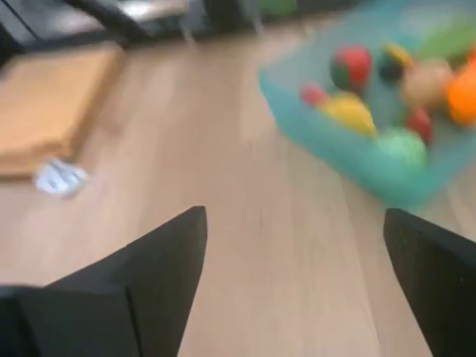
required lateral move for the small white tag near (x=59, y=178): left
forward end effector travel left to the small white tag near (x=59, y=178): 9.0 inches
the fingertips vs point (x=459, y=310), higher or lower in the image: higher
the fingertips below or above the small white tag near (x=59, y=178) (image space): below
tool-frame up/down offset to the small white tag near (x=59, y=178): down 2.8 inches
